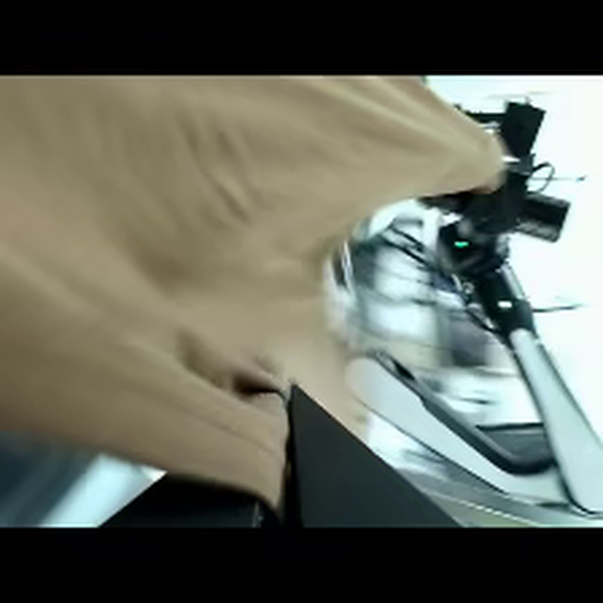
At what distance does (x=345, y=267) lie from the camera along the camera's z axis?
128.6 centimetres

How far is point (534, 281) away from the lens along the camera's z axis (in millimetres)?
3271

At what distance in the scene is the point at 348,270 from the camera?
1.31m
